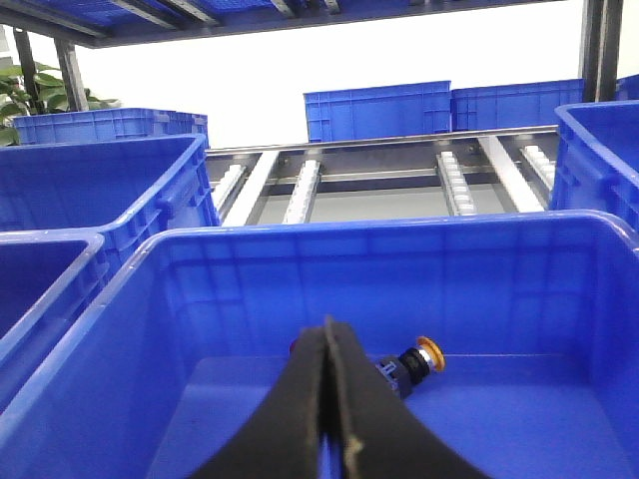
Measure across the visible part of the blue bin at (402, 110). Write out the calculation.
Physical size ≈ 42.1 cm
Edges: (306, 118), (449, 106)
Apparent size = √((449 - 306)² + (118 - 106)²) = 144 px
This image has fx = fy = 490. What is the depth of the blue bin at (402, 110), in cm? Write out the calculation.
Distance from the camera = focal length × physical size / apparent size = 490 × 42.1 / 144 = 143.3 cm
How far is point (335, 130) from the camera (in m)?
1.488
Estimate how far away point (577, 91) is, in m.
1.677
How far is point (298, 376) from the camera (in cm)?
8.9
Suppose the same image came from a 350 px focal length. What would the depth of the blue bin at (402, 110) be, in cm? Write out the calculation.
Distance from the camera = focal length × physical size / apparent size = 350 × 42.1 / 144 = 102.3 cm
